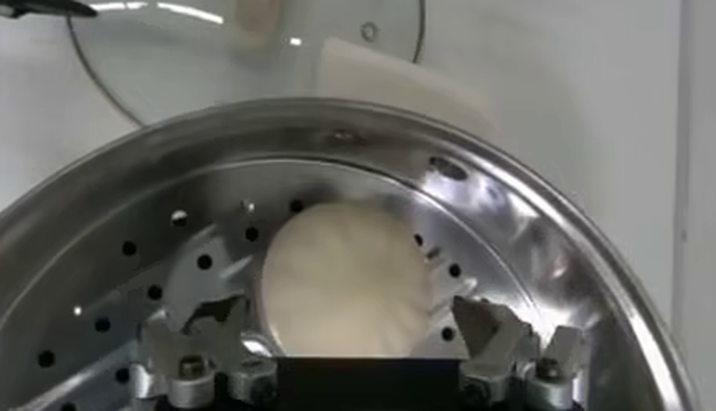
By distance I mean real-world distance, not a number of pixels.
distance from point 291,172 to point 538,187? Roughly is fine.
4 inches
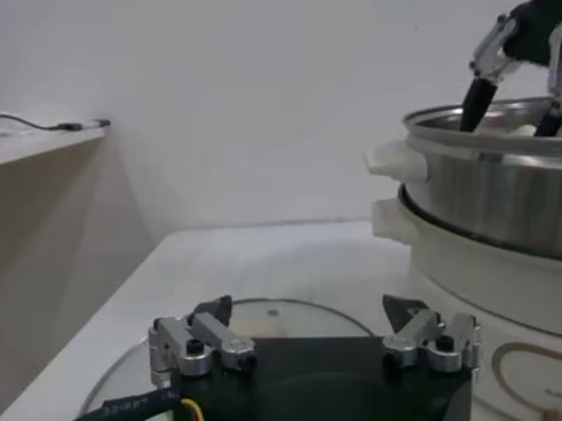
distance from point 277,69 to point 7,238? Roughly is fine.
26 inches
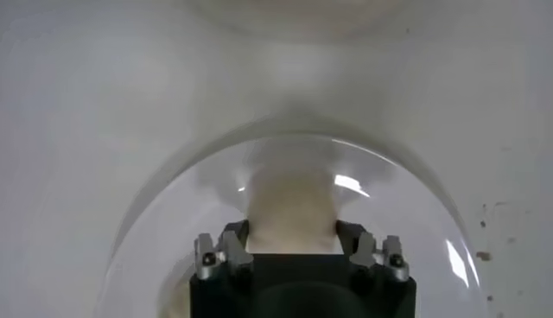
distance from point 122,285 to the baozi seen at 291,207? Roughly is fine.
6 inches
